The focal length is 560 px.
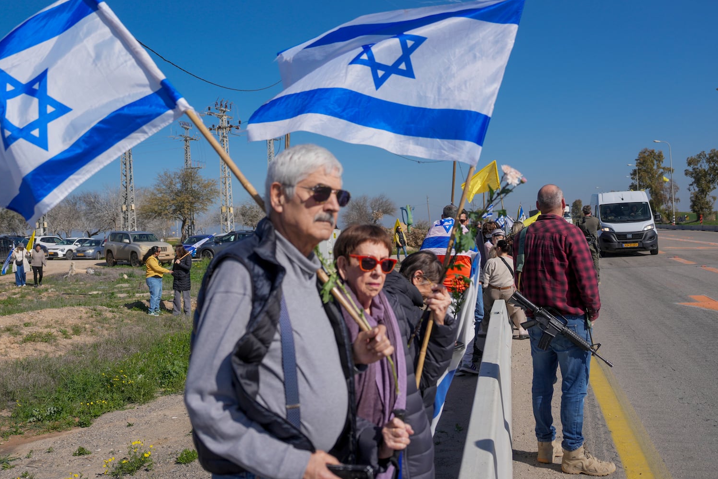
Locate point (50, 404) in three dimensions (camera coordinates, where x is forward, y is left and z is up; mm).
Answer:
(7043, 3851, -2065)

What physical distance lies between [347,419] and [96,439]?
5023 millimetres

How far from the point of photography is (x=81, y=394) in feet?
24.2

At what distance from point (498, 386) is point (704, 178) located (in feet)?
222

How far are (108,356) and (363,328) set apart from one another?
8.58 m

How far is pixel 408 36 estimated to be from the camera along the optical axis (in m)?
3.40

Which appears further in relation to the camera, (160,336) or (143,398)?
(160,336)

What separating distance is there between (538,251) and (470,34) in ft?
5.87

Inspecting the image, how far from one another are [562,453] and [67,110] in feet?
13.7

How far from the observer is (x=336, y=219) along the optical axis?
203 centimetres

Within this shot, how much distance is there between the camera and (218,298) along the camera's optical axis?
1.70 meters

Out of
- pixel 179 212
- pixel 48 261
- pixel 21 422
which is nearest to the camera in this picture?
pixel 21 422

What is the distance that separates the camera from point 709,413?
5.16 meters

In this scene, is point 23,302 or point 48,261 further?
point 48,261

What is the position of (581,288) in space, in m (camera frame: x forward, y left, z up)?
(4.20, -1.68, -0.38)

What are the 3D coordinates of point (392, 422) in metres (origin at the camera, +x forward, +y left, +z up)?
(2.13, -0.13, -0.70)

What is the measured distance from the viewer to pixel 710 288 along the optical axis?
12.6m

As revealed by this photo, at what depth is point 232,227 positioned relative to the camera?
206 ft

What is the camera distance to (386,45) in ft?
11.0

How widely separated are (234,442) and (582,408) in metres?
3.25

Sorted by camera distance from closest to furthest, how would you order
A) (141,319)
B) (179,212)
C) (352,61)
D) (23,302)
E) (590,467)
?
1. (352,61)
2. (590,467)
3. (141,319)
4. (23,302)
5. (179,212)

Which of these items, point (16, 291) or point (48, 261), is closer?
point (16, 291)

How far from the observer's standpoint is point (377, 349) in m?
1.99
